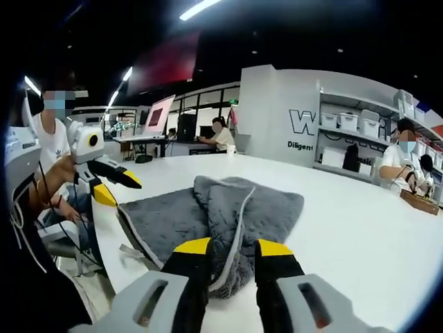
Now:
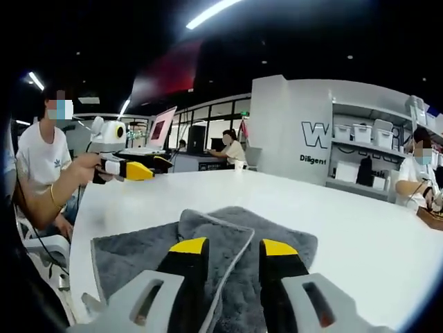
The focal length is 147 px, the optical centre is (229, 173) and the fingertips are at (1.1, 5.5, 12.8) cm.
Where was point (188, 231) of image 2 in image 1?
[204, 190]
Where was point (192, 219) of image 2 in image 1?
[205, 182]
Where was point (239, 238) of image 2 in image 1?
[244, 193]
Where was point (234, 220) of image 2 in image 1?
[236, 185]
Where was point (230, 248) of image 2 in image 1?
[237, 202]
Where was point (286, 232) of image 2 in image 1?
[280, 193]
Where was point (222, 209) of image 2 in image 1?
[225, 178]
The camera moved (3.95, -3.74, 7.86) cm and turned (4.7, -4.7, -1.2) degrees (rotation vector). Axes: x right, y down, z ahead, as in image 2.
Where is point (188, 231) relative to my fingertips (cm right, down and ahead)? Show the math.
Same point in image 1: (204, 190)
Lens distortion: too large to triangulate
Depth by eye ≈ 23.1 cm
Right of the camera ≈ -6.9 cm
Down from the camera ≈ 9.9 cm
Offset = (right, down, depth) - fingertips = (-6.9, 9.9, 23.1) - (1.1, 5.5, 12.8) = (-8.0, 4.4, 10.3) cm
Would closing now pinch that exact spot? no
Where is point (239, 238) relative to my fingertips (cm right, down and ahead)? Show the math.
Same point in image 1: (244, 193)
Lens distortion: too large to triangulate
Depth by eye ≈ 22.0 cm
Right of the camera ≈ 1.6 cm
Down from the camera ≈ 10.6 cm
Offset = (right, down, depth) - fingertips = (1.6, 10.6, 22.0) - (1.1, 5.5, 12.8) = (0.5, 5.1, 9.2) cm
Would closing now pinch that exact spot? no
